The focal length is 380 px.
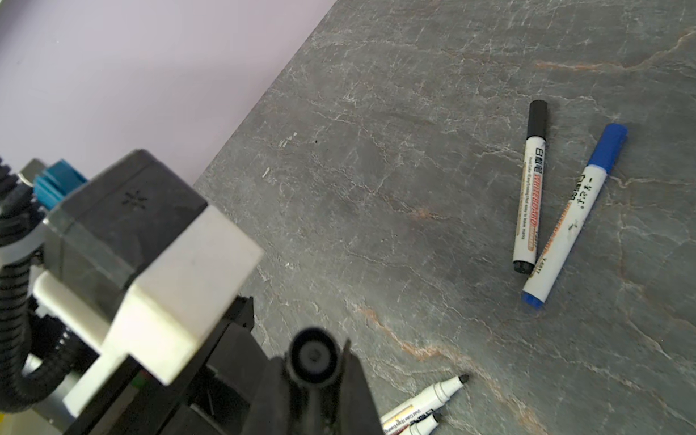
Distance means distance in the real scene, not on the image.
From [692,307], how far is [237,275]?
0.893 ft

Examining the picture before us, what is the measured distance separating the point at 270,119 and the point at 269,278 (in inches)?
10.36

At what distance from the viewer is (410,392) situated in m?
0.324

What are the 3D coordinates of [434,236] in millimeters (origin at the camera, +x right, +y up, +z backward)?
(76, -14, -359)

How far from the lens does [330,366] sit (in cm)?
9.0

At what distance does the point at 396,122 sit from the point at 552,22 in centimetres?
17.2

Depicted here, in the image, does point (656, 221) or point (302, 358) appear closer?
point (302, 358)

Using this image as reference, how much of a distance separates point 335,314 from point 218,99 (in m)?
0.448

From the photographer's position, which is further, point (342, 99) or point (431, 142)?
point (342, 99)

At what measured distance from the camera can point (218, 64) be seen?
2.041 ft

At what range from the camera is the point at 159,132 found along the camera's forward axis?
63.7 centimetres

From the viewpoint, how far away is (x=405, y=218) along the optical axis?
384 mm

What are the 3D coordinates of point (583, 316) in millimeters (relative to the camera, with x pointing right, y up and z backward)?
(151, -58, -277)

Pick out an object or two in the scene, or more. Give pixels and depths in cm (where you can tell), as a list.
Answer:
- capped blue pen [576,216]: 28.7 cm
- black pen cap [311,416]
- capped black pen [530,186]: 31.2 cm

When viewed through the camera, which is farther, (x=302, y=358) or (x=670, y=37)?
(x=670, y=37)

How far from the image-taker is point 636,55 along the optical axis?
0.312m

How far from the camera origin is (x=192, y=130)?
0.662 m

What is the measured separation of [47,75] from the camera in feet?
1.695
